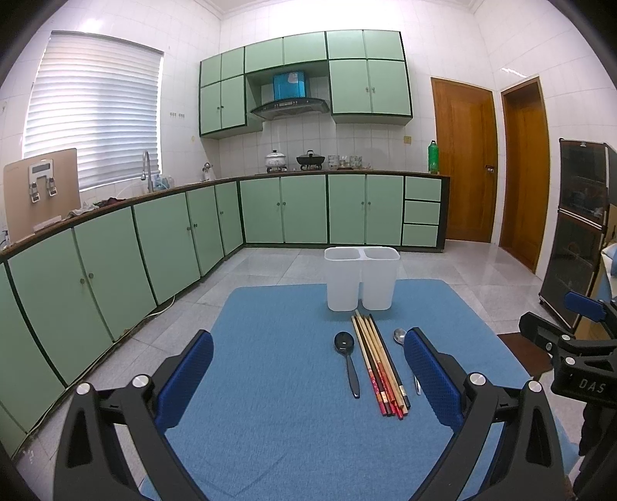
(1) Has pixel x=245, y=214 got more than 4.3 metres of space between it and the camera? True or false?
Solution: false
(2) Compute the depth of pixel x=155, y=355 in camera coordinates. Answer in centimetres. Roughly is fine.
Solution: approx. 99 centimetres
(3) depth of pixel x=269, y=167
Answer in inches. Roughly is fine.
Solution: approx. 95 inches
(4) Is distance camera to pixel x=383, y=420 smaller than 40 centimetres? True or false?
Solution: true
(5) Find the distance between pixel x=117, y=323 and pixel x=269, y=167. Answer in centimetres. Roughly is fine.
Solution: approx. 209 centimetres
